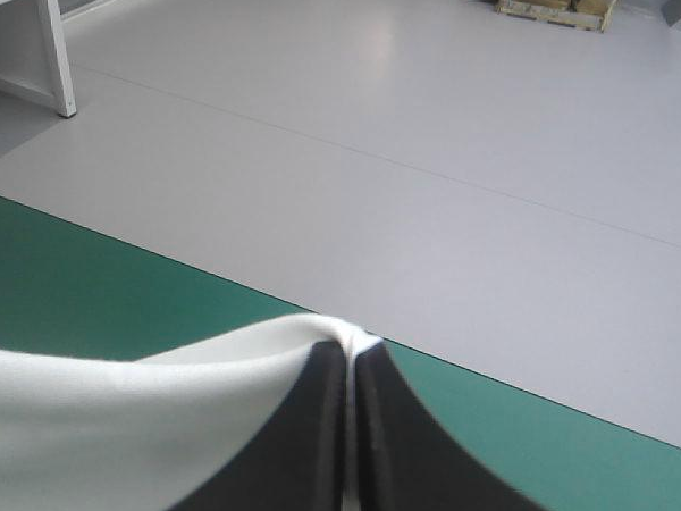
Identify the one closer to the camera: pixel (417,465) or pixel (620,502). pixel (417,465)
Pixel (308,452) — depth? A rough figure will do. 8 cm
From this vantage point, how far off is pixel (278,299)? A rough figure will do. 68 cm
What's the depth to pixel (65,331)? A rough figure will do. 60 cm
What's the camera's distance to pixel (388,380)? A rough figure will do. 10 cm
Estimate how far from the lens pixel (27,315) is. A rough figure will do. 61 cm
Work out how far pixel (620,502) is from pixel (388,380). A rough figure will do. 55 cm
